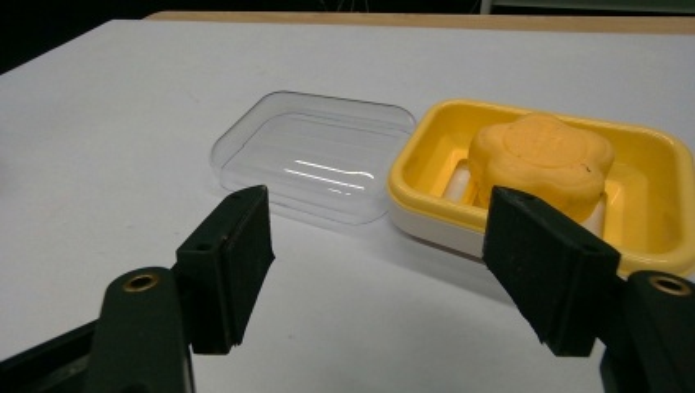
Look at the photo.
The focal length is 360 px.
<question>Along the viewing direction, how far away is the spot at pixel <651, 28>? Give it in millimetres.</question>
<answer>I'd estimate 330 millimetres.</answer>
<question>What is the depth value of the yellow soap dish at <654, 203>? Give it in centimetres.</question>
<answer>Maybe 16.8 centimetres.</answer>
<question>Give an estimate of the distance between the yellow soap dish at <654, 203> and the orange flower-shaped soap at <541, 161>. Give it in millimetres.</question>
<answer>The distance is about 62 millimetres.</answer>
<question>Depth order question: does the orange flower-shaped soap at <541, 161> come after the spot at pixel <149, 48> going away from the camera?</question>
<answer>no</answer>
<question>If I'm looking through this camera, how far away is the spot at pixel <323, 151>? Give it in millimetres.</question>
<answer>Somewhere near 258 millimetres.</answer>
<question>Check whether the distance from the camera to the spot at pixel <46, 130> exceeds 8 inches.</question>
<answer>yes</answer>
